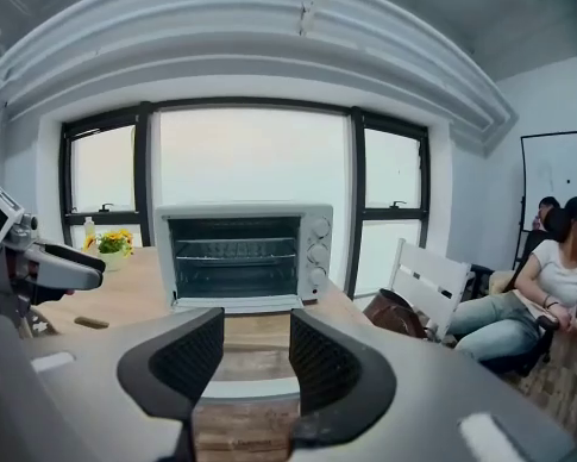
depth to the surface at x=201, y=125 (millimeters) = 1091
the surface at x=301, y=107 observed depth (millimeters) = 1215
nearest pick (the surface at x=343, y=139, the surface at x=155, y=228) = surface at x=155, y=228
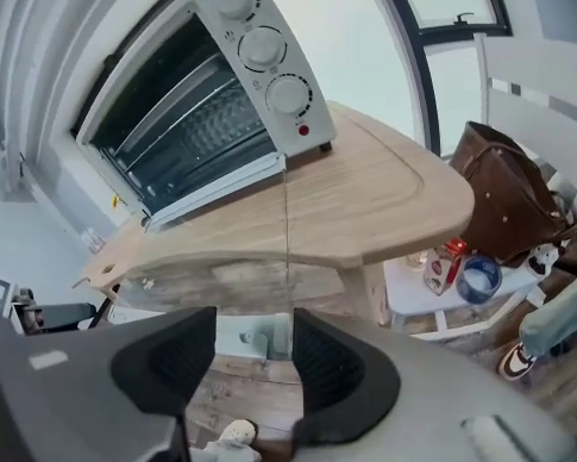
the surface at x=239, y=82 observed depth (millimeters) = 179
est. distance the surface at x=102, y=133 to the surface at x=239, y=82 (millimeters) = 291
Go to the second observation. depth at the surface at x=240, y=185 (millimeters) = 239
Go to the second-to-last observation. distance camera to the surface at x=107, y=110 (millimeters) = 784
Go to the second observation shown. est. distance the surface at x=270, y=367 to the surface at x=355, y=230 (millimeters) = 854
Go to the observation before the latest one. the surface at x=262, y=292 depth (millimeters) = 468
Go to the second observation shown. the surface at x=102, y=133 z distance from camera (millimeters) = 201
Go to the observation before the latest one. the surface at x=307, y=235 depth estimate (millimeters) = 428
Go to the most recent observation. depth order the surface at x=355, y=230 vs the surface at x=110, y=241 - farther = surface at x=110, y=241
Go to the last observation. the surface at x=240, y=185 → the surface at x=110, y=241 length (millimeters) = 938
